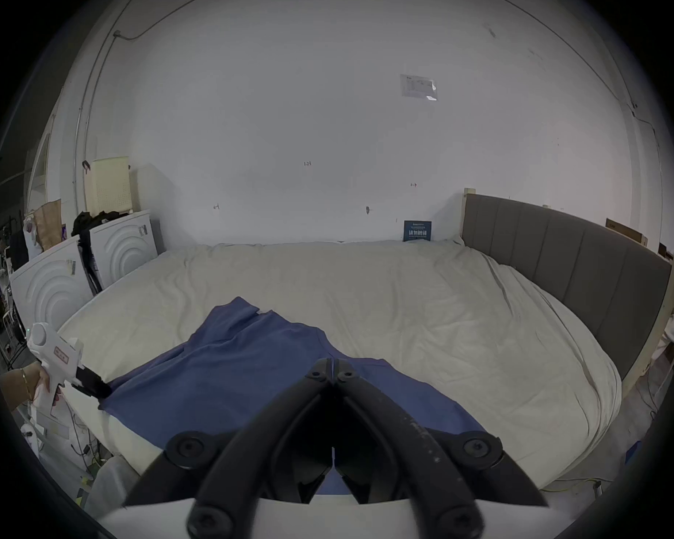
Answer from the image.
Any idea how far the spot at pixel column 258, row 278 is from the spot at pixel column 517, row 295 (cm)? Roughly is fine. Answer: About 89 cm
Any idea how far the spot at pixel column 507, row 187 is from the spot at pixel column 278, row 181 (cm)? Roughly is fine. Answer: About 151 cm
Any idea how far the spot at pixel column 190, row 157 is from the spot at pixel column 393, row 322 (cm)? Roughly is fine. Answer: About 158 cm
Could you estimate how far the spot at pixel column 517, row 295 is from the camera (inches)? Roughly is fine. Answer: About 19 in
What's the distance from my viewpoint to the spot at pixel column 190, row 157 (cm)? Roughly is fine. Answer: About 106 cm
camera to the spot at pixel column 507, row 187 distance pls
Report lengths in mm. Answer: About 1022 mm
